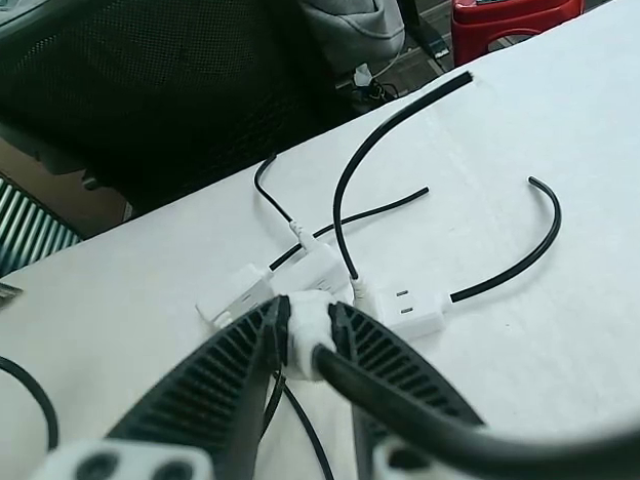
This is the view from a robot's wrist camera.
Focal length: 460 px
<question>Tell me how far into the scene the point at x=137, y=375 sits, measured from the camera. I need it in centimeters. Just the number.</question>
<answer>33.9</answer>
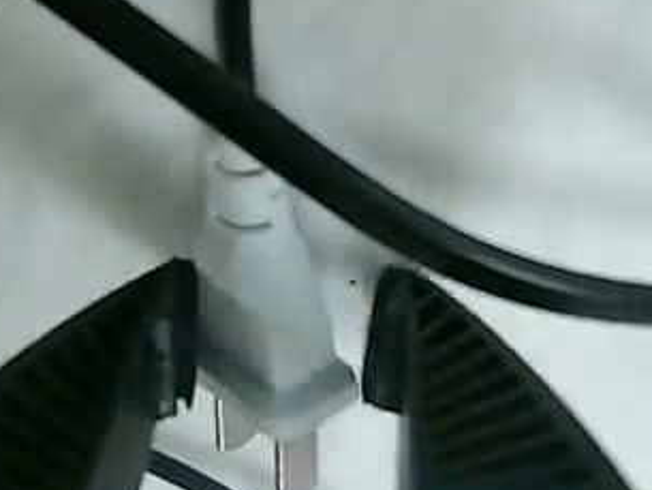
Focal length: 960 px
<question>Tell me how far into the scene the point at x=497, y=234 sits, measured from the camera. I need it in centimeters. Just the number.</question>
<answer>11.4</answer>
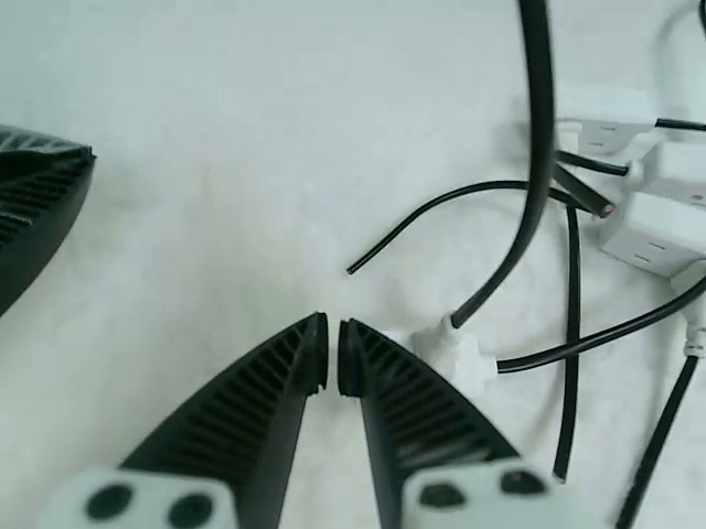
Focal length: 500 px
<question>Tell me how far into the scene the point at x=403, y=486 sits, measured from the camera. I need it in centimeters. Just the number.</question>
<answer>8.0</answer>
